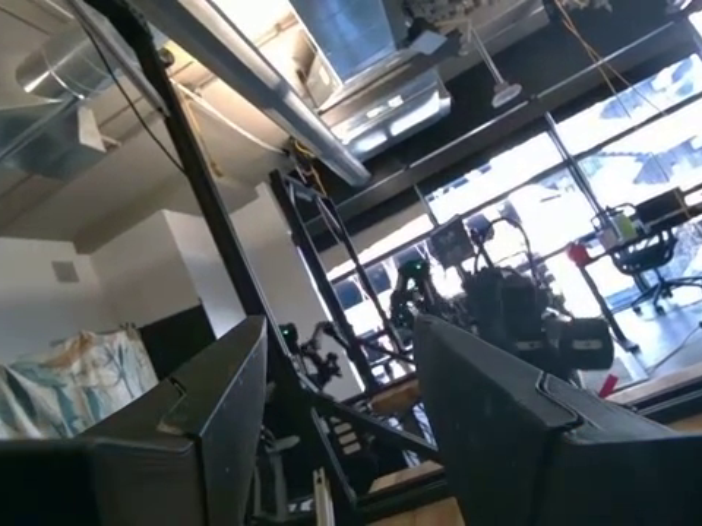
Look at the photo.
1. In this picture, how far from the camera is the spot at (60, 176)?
Around 261 centimeters.
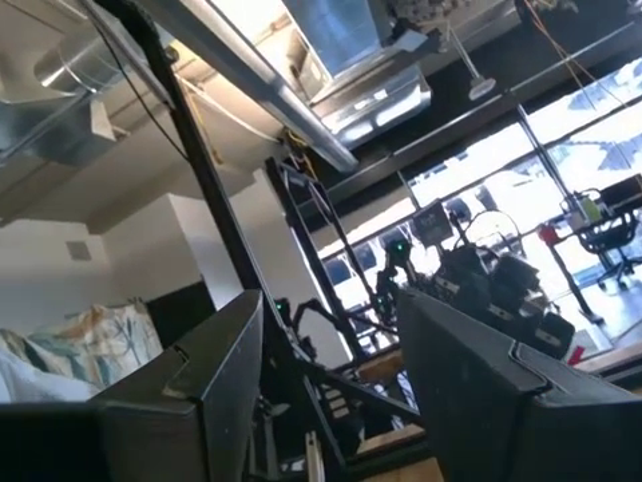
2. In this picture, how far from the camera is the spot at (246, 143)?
Around 377 centimeters.
